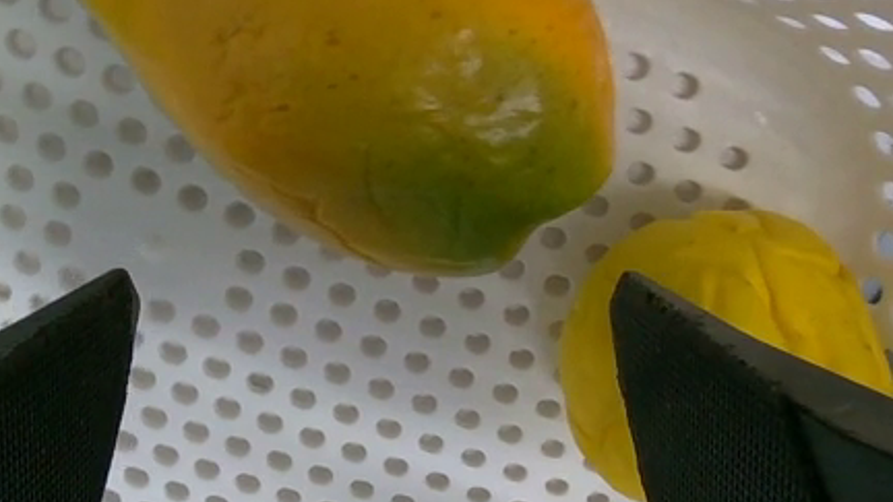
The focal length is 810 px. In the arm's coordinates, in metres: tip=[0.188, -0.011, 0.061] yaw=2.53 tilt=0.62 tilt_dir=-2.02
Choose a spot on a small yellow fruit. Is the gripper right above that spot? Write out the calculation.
Small yellow fruit: at (753, 269)
Going straight down, the gripper lands at: (390, 267)
Offset right in the image ≈ 0.067 m
Offset up in the image ≈ 0.015 m
Image right, in the arm's axes = (cos(yaw), sin(yaw)) = (cos(2.53), sin(2.53)) = (-0.819, 0.574)
Image up, in the arm's axes = (-sin(yaw), cos(yaw)) = (-0.574, -0.819)
Move = offset right · image right + offset up · image up = 0.067 · (-0.819, 0.574) + 0.015 · (-0.574, -0.819) = (-0.063, 0.026) m
Goal = tip + move = (0.188, -0.011) + (-0.063, 0.026) = (0.125, 0.015) m
Distance to move = √((-0.063)² + 0.026²) = 0.068 m
Lined up (within 0.02 m)? 0.068 ≥ 0.02, so no
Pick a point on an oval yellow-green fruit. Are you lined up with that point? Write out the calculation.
Oval yellow-green fruit: at (342, 56)
Going straight down, the gripper lands at: (390, 267)
Offset right in the image ≈ -0.001 m
Offset up in the image ≈ 0.052 m
Image right, in the arm's axes = (cos(yaw), sin(yaw)) = (cos(2.53), sin(2.53)) = (-0.819, 0.574)
Image up, in the arm's axes = (-sin(yaw), cos(yaw)) = (-0.574, -0.819)
Move = offset right · image right + offset up · image up = -0.001 · (-0.819, 0.574) + 0.052 · (-0.574, -0.819) = (-0.029, -0.043) m
Goal = tip + move = (0.188, -0.011) + (-0.029, -0.043) = (0.159, -0.054) m
Distance to move = √((-0.029)² + (-0.043)²) = 0.052 m
Lined up (within 0.02 m)? 0.052 ≥ 0.02, so no
